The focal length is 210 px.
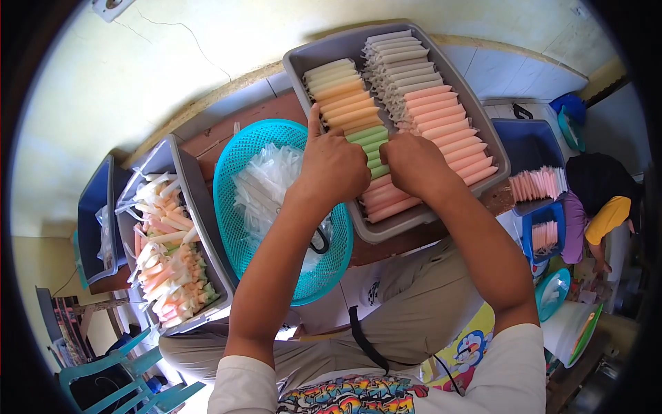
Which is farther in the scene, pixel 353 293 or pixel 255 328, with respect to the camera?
pixel 353 293

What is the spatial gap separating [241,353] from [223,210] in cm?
24.8

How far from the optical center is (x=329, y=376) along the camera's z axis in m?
0.335

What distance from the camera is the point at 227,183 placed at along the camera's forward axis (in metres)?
0.365

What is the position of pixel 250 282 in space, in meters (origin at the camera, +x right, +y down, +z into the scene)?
(-0.104, 0.083, 0.239)

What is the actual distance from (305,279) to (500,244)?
32.2 centimetres

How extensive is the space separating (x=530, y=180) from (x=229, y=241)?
104.8 cm

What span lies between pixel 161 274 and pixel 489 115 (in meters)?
1.265

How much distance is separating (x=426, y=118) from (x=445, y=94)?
0.258 ft

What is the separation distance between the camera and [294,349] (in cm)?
42.9

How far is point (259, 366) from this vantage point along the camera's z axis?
0.212m

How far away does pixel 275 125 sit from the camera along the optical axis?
338mm

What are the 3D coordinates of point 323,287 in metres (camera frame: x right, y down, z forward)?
(-0.017, 0.115, 0.326)

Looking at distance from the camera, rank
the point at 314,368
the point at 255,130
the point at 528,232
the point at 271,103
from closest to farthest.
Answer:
the point at 255,130 < the point at 314,368 < the point at 271,103 < the point at 528,232

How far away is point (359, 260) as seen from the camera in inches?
16.58

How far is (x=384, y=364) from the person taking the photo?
358 millimetres

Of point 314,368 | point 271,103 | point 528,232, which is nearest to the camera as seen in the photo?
point 314,368

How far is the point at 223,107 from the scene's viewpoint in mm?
433

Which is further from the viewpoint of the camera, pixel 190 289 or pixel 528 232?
pixel 528 232

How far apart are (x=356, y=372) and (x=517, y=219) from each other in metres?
0.851

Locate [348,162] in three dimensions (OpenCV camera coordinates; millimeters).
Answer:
(18, -65, 255)

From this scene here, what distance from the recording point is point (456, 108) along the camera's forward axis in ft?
1.036

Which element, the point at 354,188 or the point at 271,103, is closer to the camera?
the point at 354,188
